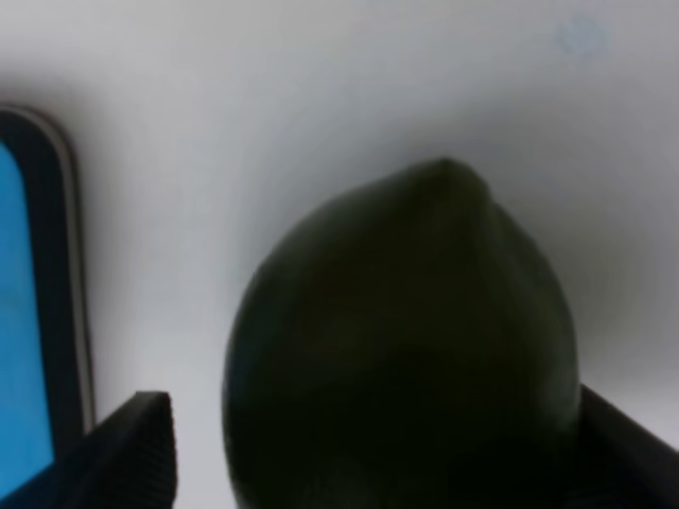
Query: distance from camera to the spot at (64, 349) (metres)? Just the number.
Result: 0.138
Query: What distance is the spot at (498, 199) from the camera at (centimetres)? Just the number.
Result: 12.7
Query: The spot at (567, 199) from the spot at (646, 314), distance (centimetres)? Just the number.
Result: 3.2
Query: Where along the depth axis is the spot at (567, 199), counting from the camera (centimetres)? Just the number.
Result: 12.5
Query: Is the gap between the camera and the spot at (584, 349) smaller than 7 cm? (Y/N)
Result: N
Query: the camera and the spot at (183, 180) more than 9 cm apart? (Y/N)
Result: Y
